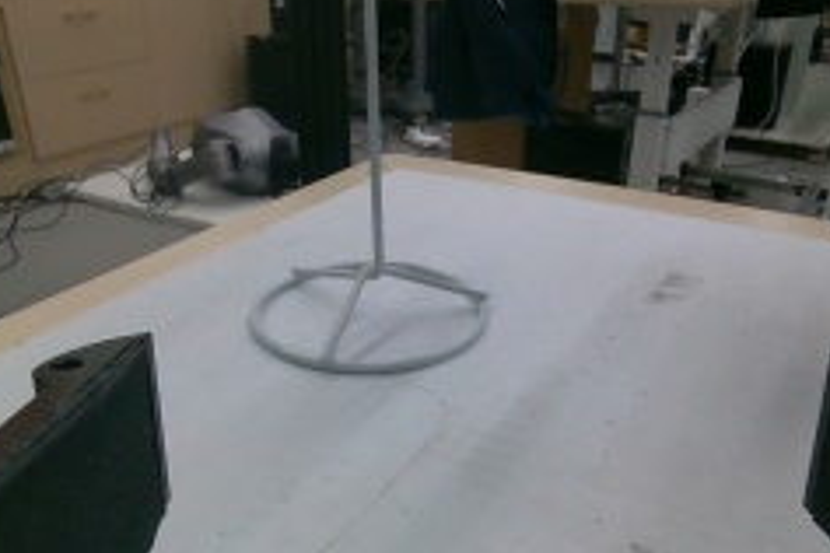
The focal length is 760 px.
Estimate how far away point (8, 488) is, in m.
0.061
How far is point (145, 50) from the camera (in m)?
2.918
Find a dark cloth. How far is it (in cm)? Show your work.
Position in the image: (495, 50)
Opposite edges: (436, 23), (554, 11)
Apparent span = √((554 - 436)² + (23 - 11)²) = 119 px
Physical span ≈ 5.0 cm
Distance = focal length · physical span / apparent span = 760 · 5.0 / 119 = 31.9 cm
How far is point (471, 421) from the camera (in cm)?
35.1
